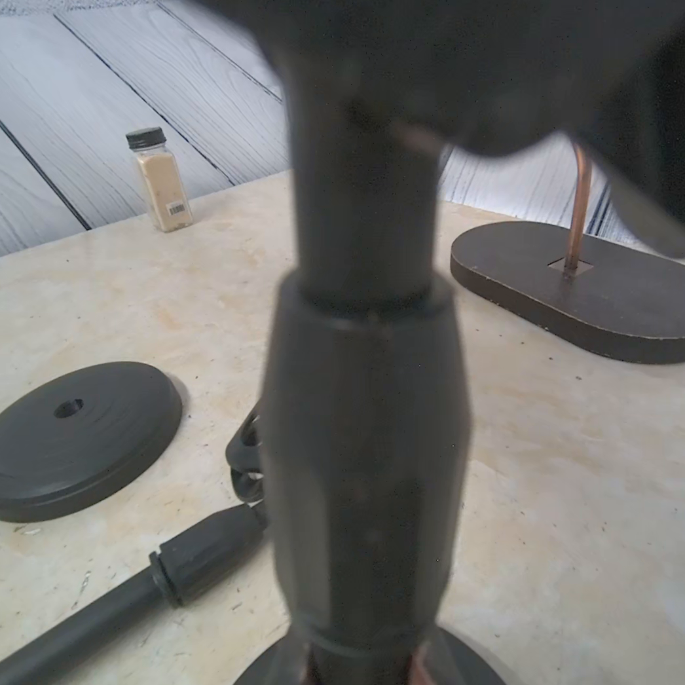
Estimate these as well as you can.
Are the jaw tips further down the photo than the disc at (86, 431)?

yes

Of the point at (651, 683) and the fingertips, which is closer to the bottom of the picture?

the point at (651, 683)

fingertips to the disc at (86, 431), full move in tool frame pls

15.8 centimeters to the left, 5.9 centimeters down, 13.8 centimeters forward

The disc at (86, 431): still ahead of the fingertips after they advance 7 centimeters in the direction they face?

yes

